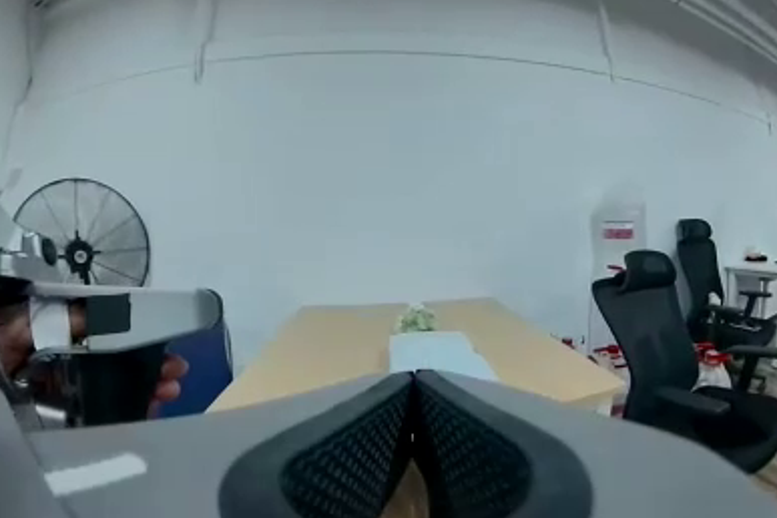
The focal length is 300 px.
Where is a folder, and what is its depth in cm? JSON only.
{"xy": [438, 354], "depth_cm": 77.4}
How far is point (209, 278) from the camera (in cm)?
142.9
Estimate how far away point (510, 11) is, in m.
1.645
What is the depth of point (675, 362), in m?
0.962
